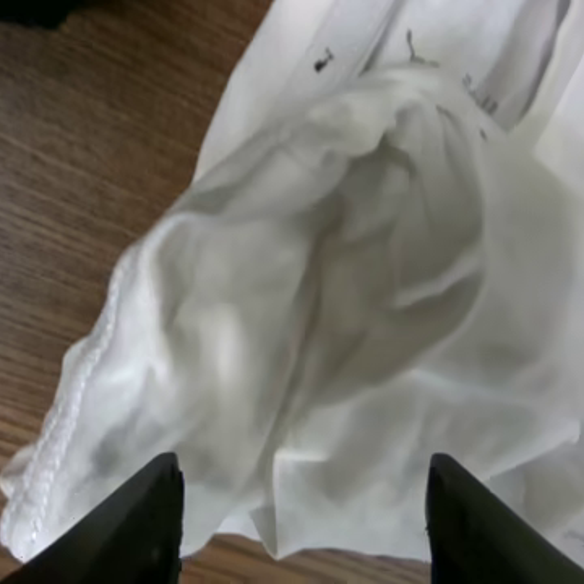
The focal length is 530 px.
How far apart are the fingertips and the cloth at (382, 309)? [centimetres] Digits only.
4.9
